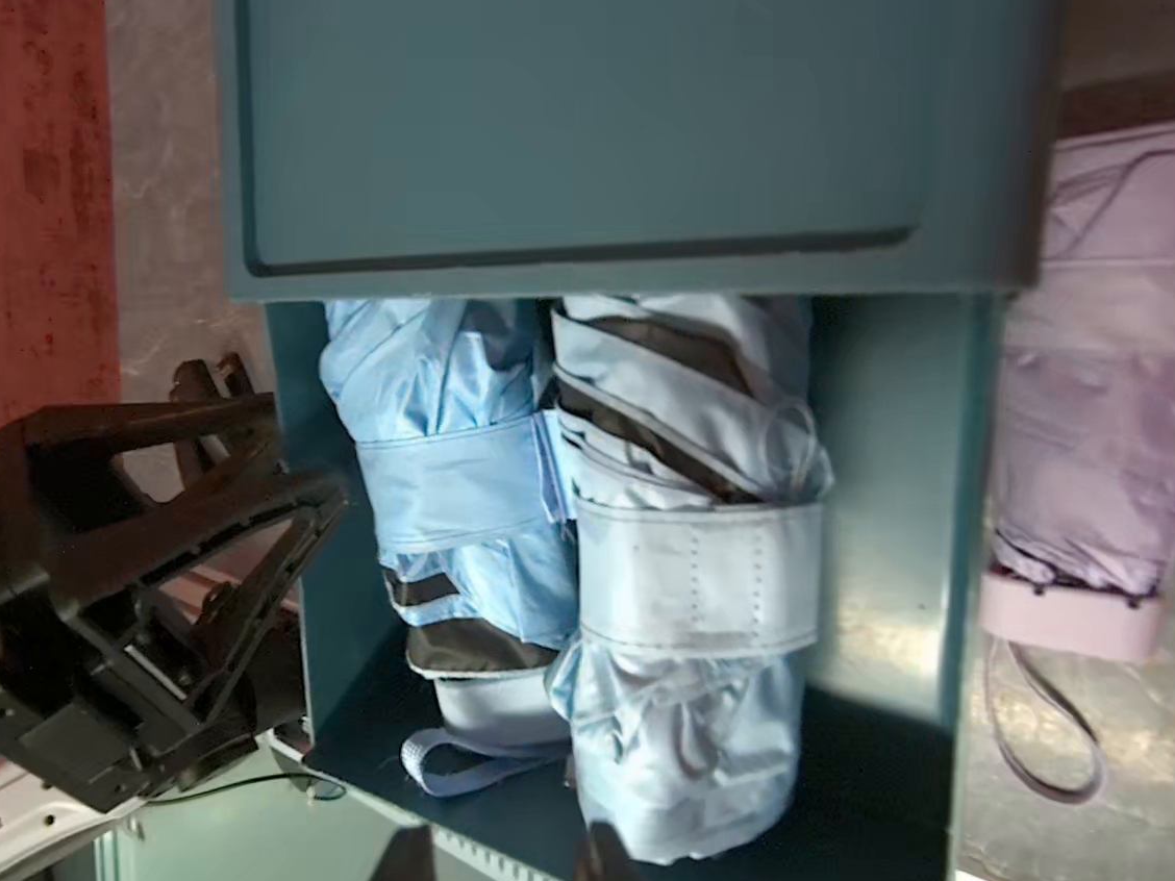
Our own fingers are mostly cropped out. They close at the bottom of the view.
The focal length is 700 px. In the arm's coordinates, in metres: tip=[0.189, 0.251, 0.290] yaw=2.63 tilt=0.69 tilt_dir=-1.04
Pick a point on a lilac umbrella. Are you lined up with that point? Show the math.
Lilac umbrella: at (1107, 376)
Spot straight below the gripper: (684, 685)
Gap right in the image ≈ 0.081 m
Gap up in the image ≈ 0.062 m
Image right, in the arm's axes = (cos(yaw), sin(yaw)) = (cos(2.63), sin(2.63)) = (-0.872, 0.490)
Image up, in the arm's axes = (-sin(yaw), cos(yaw)) = (-0.490, -0.872)
Move = gap right · image right + gap up · image up = 0.081 · (-0.872, 0.490) + 0.062 · (-0.490, -0.872) = (-0.101, -0.014) m
New position = tip + move = (0.189, 0.251) + (-0.101, -0.014) = (0.088, 0.237) m
Length of the move = √((-0.101)² + (-0.014)²) = 0.102 m
Lined up (within 0.02 m)? 0.102 ≥ 0.02, so no
